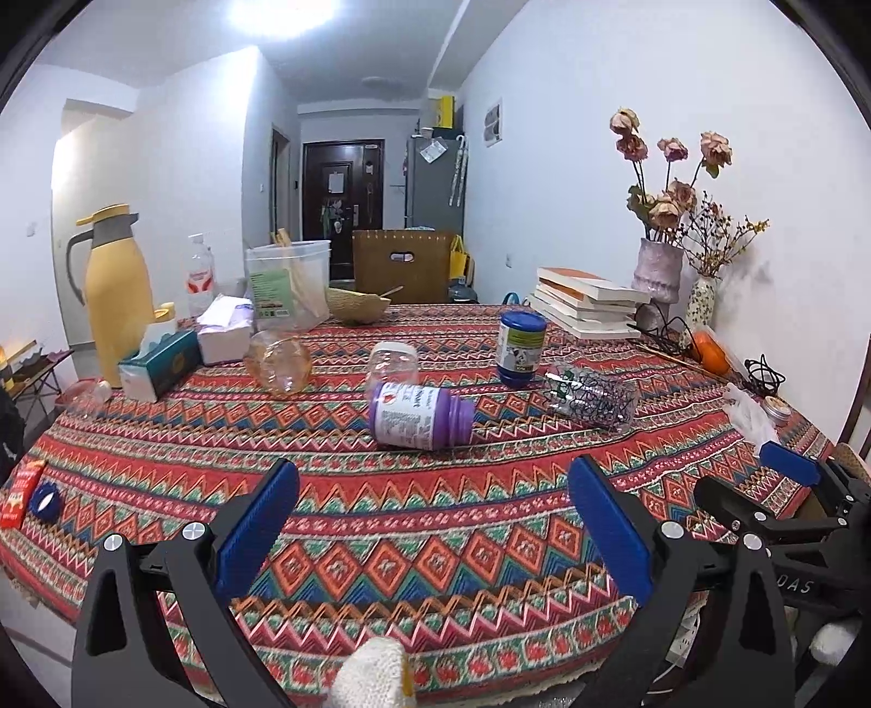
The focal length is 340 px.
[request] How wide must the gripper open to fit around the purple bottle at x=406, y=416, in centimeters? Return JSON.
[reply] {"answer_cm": 5.9}
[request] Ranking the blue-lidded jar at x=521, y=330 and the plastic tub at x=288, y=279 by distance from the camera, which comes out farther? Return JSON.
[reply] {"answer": "plastic tub"}
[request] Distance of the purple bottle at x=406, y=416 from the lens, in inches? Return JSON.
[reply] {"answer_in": 12.0}
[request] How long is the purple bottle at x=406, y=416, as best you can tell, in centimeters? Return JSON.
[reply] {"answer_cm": 9.7}
